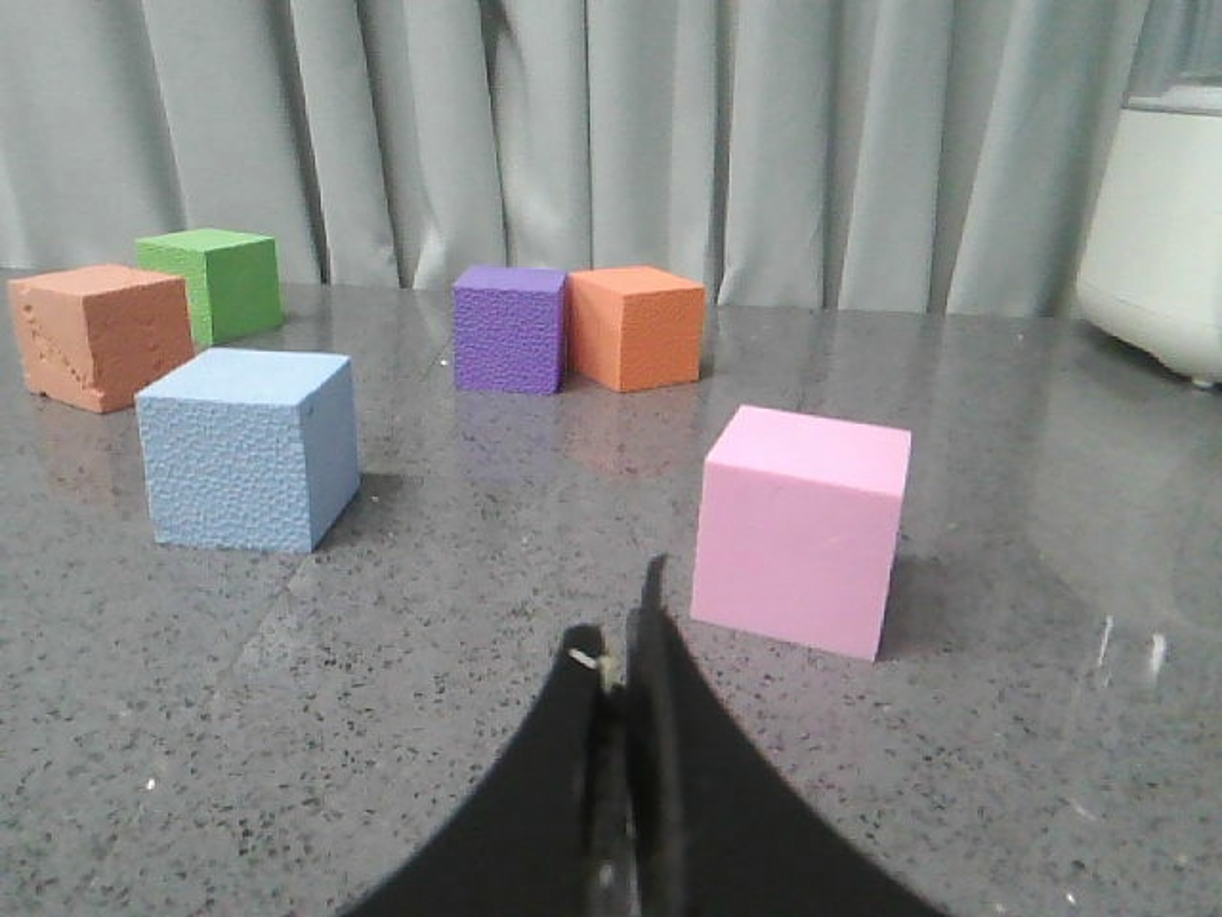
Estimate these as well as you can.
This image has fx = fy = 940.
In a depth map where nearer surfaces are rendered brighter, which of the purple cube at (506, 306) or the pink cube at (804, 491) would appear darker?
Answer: the purple cube
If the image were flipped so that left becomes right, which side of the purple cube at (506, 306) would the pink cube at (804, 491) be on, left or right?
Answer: left
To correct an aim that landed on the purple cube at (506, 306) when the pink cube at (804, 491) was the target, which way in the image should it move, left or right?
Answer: right
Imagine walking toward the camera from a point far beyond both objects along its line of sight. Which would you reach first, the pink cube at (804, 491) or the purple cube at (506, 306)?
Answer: the purple cube
